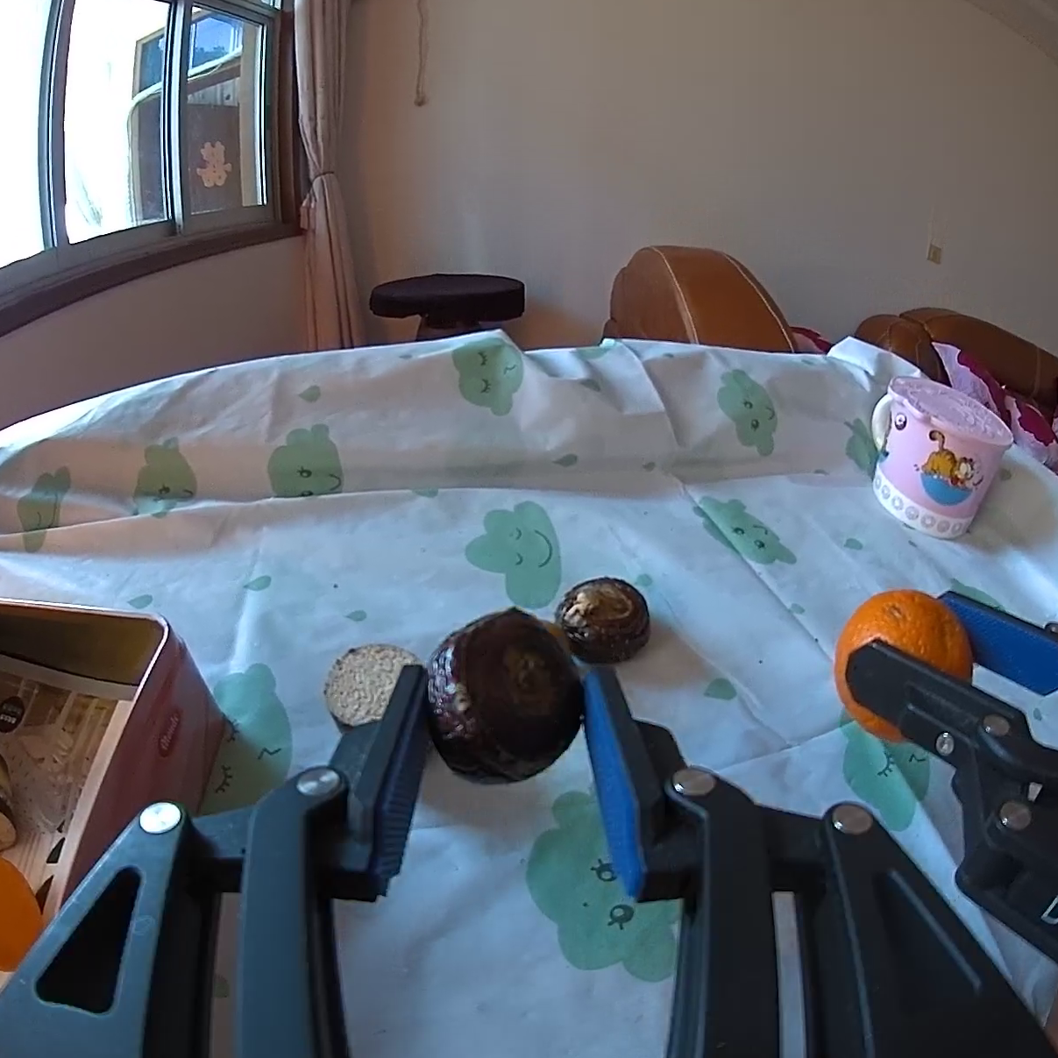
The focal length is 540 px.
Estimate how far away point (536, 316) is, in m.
2.27
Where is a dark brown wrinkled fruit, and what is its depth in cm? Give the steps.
Location: (505, 687)
Opposite edges: (461, 629), (541, 770)
Span in the image = √((541 - 461)² + (770 - 629)²) = 162 px
Actual span ≈ 3.5 cm
Depth = focal length · actual span / span in the image = 540 · 3.5 / 162 = 11.7 cm
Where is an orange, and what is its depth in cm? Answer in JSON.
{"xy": [909, 620], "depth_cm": 11.5}
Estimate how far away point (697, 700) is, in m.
0.18
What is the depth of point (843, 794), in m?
0.14
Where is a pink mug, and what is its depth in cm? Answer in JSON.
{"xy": [939, 442], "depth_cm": 24.9}
